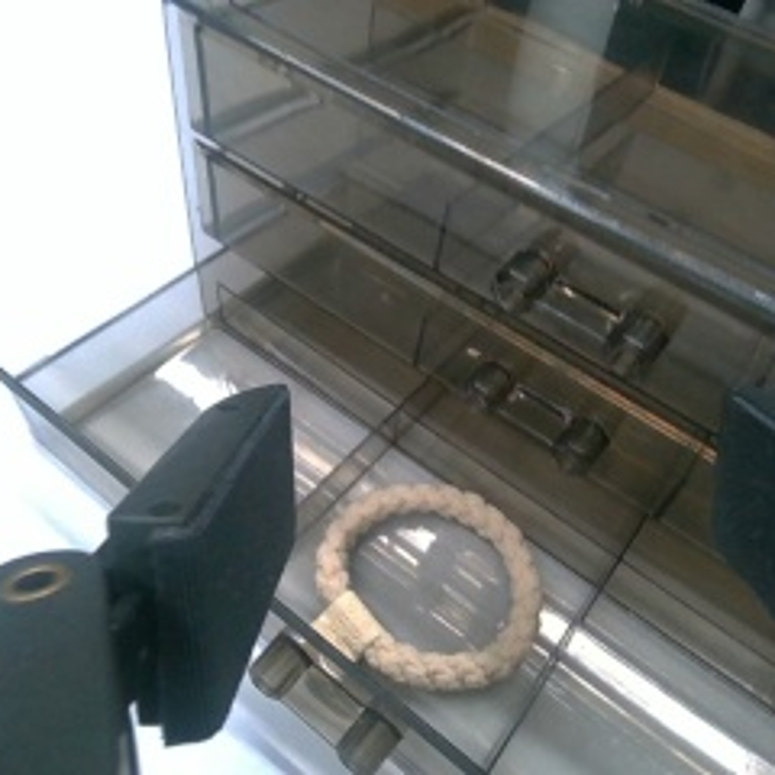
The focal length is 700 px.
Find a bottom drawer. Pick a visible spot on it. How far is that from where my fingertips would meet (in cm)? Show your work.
Where the fingertips would meet: at (484, 428), depth ≈ 11.2 cm
Bottom drawer: at (660, 686), depth ≈ 17.7 cm
Ahead = object depth − fingertip depth = 17.7 − 11.2 = 6.5 cm
Right of the fingertips ≈ 5.0 cm
Down from the fingertips ≈ 6.9 cm
Total distance = √(ahead² + right² + down²) = √(6.5² + 5.0² + 6.9²) = 10.7 cm
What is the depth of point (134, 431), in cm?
20.0
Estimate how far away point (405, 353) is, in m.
0.186
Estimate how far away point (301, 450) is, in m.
0.206
